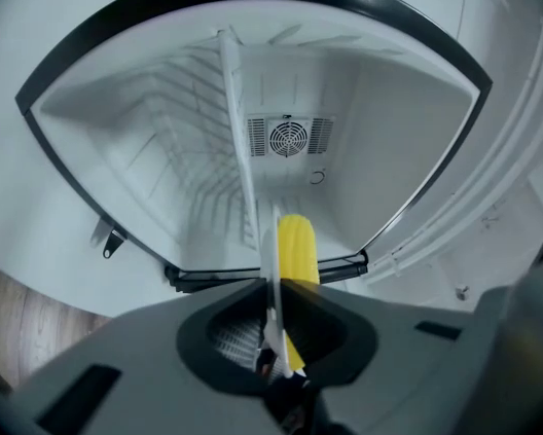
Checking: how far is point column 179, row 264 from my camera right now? Around 30.4 cm.
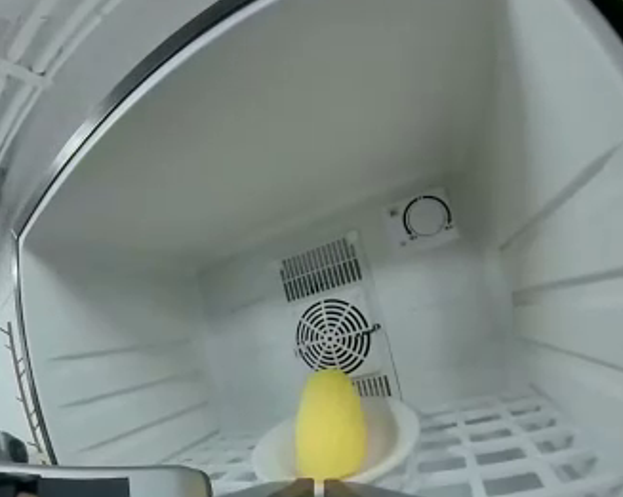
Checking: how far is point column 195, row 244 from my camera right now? Around 31.5 cm.
